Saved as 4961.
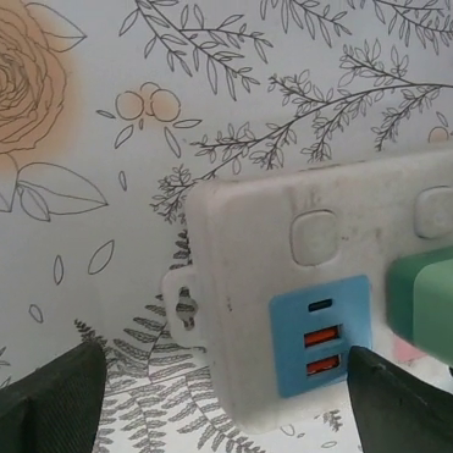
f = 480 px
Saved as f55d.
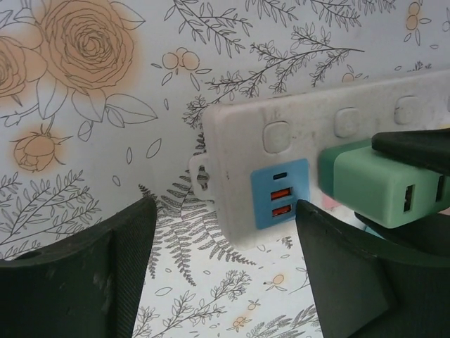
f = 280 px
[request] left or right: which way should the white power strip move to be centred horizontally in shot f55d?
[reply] left
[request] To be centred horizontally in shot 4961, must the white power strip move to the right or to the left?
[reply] left
